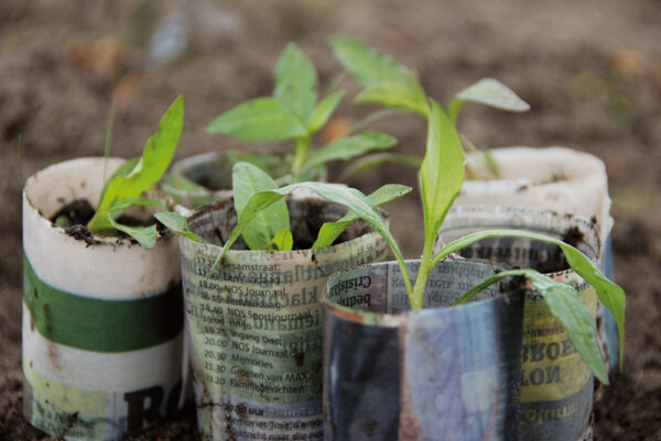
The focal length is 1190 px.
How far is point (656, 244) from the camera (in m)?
0.478
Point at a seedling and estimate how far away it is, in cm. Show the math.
Pixel: (412, 97)
Edges: (335, 55), (529, 108)
Span in pixels = sqrt((529 - 335)**2 + (108 - 55)**2) = 201 px
Real span ~ 6.5 cm
Depth = focal length * real span / span in pixels = 1190 * 6.5 / 201 = 38.5 cm
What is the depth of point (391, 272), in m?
0.307
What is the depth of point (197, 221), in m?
0.332
